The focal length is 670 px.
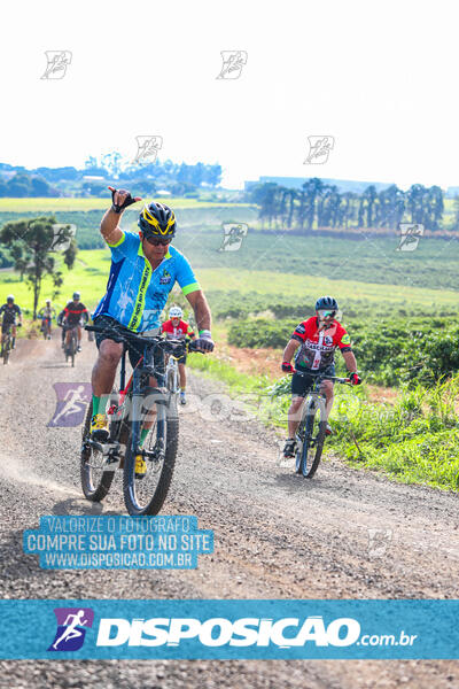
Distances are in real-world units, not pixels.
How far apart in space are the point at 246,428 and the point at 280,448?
65.4 inches

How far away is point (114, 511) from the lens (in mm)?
5770

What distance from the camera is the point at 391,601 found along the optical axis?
160 inches

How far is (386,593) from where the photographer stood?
4191mm

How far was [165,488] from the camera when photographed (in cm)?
514

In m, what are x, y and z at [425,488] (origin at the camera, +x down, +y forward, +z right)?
(1.83, 8.53, 2.49)

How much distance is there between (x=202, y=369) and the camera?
73.9 feet

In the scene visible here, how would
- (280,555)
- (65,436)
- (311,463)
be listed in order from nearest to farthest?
(280,555)
(311,463)
(65,436)

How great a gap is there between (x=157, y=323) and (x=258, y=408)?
8.91 metres

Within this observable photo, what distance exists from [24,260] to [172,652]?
65.5m

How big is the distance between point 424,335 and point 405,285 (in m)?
59.4

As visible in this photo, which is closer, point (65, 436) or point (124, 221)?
point (65, 436)

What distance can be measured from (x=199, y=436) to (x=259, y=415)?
8.51 ft

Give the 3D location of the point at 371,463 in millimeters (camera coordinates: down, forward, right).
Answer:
(1738, 9805, 2074)

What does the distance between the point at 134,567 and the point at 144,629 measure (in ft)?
2.81

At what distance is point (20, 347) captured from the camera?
3372 centimetres

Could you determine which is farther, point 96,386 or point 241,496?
point 241,496

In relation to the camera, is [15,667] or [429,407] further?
[429,407]

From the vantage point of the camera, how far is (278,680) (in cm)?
305

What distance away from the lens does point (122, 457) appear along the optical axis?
19.3 feet

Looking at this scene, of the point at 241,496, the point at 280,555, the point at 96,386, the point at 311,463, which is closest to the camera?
the point at 280,555

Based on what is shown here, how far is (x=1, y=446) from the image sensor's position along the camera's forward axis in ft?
32.0

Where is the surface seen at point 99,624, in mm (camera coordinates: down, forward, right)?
(1464, 3510, -682)
